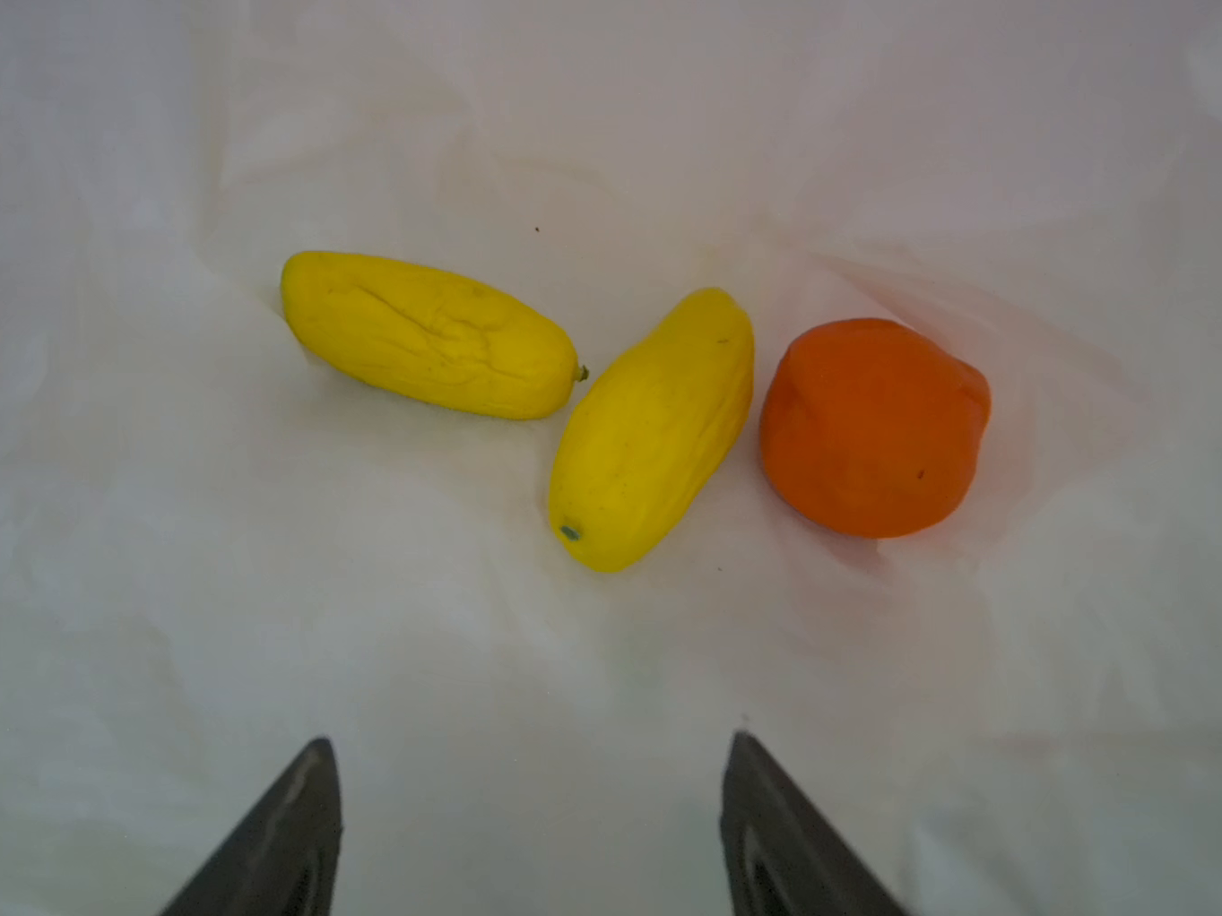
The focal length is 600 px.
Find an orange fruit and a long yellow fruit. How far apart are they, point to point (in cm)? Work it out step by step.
Orange fruit: pixel (871, 427), depth: about 20.7 cm
Long yellow fruit: pixel (428, 337), depth: about 22.1 cm
Gap across the image: about 15.8 cm
Depth gap = 22.1 - 20.7 = 1.4 cm
Distance = sqrt(gap across the image^2 + depth gap^2) = sqrt(15.8^2 + 1.4^2) = 15.9 cm
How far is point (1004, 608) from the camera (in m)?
0.223
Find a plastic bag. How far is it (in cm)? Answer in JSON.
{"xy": [60, 415], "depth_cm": 23.5}
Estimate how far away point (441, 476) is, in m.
0.231
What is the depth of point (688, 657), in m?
0.200
